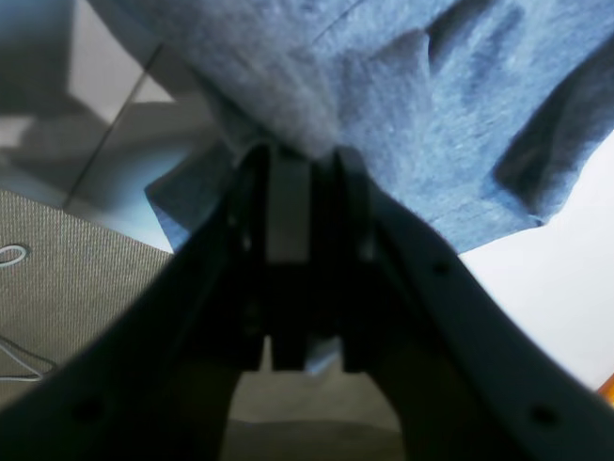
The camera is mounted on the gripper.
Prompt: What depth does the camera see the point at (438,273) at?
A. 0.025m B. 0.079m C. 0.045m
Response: B

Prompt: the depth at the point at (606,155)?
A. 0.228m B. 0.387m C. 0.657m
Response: A

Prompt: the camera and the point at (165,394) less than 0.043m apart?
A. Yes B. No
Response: B

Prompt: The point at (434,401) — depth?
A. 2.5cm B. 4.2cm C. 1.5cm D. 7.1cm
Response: D

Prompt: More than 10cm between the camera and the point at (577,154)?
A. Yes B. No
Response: A

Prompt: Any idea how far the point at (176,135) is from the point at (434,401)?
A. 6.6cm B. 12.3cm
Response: B

